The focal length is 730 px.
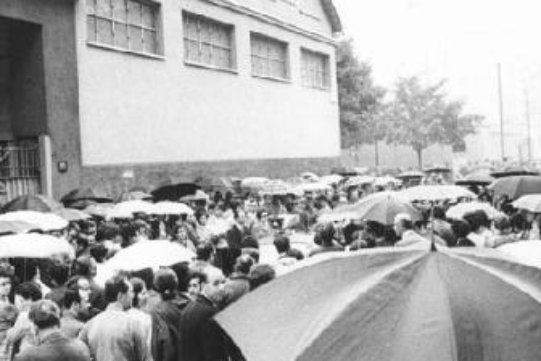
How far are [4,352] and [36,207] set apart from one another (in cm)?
630

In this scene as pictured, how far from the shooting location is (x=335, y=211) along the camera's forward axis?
40.3ft

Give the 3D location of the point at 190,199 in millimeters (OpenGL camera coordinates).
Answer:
(-1992, -460, -18123)

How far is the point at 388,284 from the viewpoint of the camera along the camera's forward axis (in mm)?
3054

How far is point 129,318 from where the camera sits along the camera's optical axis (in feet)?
18.6

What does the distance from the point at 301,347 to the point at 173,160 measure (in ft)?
67.7

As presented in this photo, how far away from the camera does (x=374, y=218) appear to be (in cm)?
1092

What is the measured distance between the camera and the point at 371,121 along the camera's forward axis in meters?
46.2

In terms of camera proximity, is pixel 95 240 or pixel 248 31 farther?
pixel 248 31

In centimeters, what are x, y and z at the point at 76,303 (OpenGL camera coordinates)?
(-183, -116, -677)

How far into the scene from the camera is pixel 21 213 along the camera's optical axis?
11.1 metres

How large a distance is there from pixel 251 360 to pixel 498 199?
1299 cm

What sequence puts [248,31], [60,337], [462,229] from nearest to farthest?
[60,337] → [462,229] → [248,31]

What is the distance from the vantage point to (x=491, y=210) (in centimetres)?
1279

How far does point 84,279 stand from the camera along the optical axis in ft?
24.4

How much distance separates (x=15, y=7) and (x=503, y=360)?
16459 millimetres

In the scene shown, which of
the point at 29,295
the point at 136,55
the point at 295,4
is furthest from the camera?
the point at 295,4

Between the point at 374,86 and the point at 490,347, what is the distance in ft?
149

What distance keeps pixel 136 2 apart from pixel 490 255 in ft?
66.9

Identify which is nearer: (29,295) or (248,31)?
(29,295)

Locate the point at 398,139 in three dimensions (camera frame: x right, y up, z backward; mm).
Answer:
(9533, 3104, -56082)

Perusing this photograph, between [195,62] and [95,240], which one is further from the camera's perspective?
[195,62]

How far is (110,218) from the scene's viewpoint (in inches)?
570
